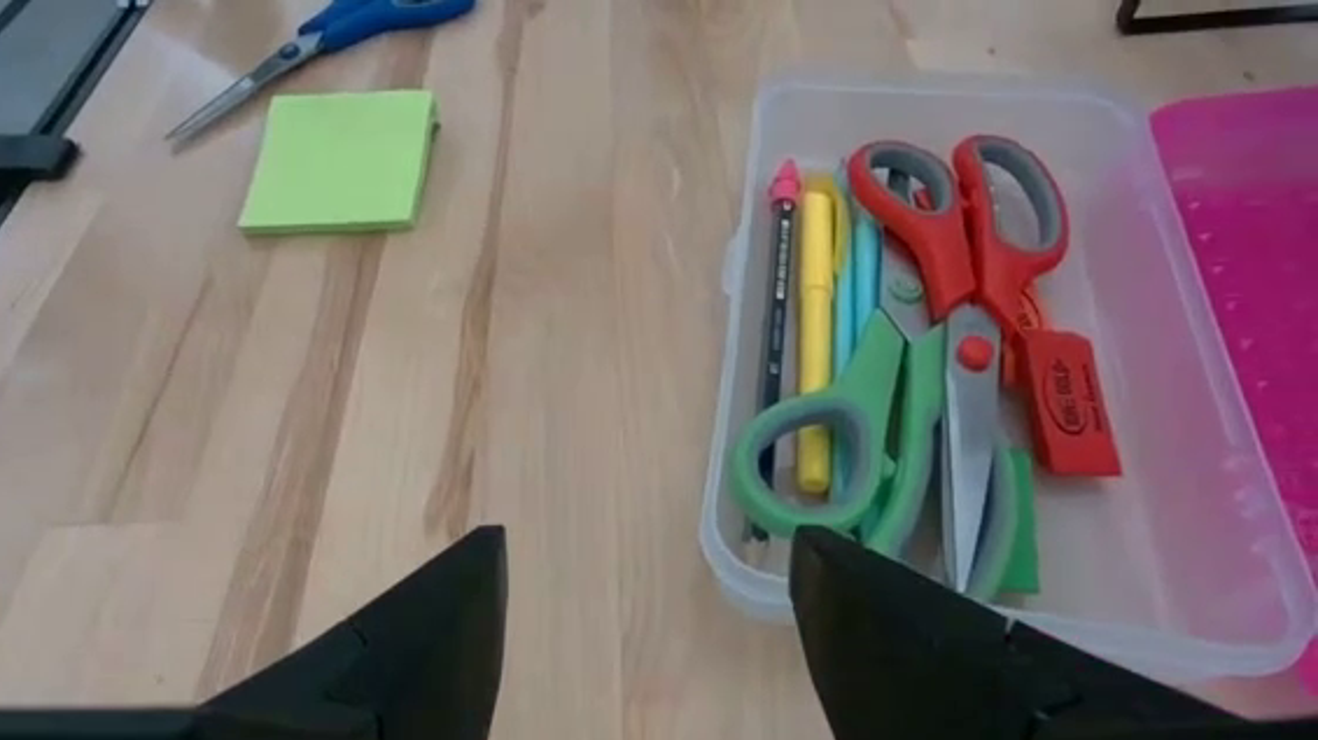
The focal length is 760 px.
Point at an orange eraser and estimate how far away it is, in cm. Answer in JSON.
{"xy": [1055, 353], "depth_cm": 23.0}
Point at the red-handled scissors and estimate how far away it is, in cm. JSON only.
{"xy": [978, 267], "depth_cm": 24.9}
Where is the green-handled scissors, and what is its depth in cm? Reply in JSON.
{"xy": [901, 348], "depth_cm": 23.4}
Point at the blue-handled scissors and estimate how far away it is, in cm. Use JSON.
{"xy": [316, 45], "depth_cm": 39.7}
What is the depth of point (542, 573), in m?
0.223
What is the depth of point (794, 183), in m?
0.295
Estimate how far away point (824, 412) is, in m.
0.219
